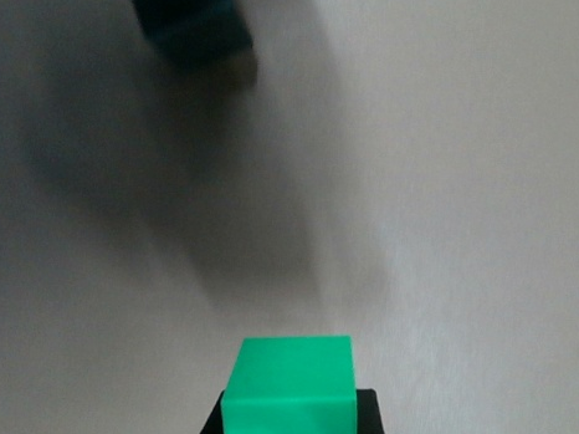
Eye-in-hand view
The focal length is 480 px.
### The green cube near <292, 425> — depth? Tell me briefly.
12.3 centimeters from the camera.

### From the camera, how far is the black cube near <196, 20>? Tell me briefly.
Estimated at 18.1 centimeters.

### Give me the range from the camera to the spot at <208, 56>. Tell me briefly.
It's 21.1 centimeters away.

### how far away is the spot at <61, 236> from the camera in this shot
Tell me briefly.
I'd estimate 23.1 centimeters.

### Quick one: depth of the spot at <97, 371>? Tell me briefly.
Its depth is about 23.2 centimeters.

